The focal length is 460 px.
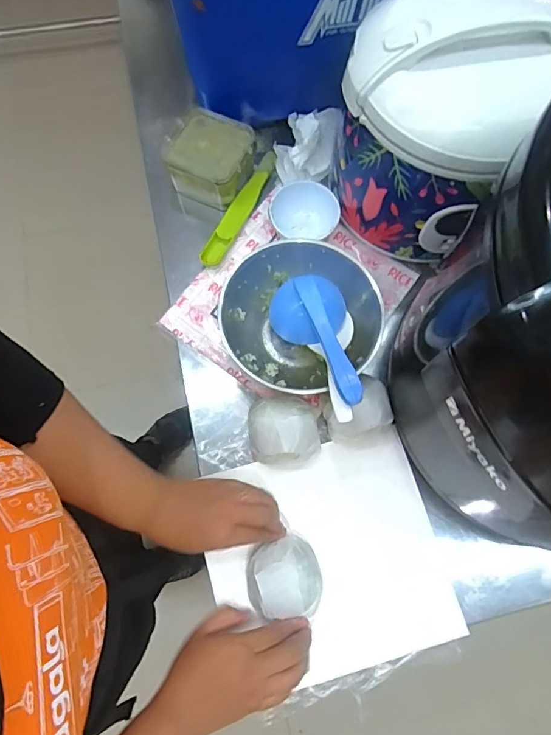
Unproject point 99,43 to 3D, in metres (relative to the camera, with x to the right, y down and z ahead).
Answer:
(-0.708, -1.303, 1.878)

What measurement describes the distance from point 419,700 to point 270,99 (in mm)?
1491

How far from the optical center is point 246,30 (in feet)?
1.907

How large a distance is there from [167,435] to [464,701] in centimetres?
109.9

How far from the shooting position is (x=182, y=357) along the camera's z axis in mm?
622

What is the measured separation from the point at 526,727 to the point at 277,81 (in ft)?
5.157

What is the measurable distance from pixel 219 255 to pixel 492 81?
14.85 inches

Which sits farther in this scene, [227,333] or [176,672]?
[227,333]

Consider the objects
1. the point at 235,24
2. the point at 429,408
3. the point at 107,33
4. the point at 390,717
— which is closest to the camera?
the point at 429,408

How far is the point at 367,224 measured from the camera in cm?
60.3

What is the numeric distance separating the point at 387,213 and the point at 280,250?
0.451 feet

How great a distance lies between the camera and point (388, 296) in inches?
25.88

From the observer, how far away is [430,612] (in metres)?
0.532

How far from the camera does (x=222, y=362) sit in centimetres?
61.5

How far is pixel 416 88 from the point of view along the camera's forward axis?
489mm

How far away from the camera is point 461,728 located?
1.208 meters

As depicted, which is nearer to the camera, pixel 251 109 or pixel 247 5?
pixel 247 5

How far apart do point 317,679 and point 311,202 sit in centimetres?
59.8

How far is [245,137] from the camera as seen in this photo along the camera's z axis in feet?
2.073

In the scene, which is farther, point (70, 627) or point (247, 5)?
point (247, 5)

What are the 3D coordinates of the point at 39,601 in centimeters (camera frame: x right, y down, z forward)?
(-13.7, 13.6, 26.8)

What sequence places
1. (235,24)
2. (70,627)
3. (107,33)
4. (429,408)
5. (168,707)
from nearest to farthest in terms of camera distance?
1. (70,627)
2. (168,707)
3. (429,408)
4. (235,24)
5. (107,33)

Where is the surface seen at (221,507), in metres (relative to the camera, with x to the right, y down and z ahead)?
(-0.057, 0.147, 0.482)
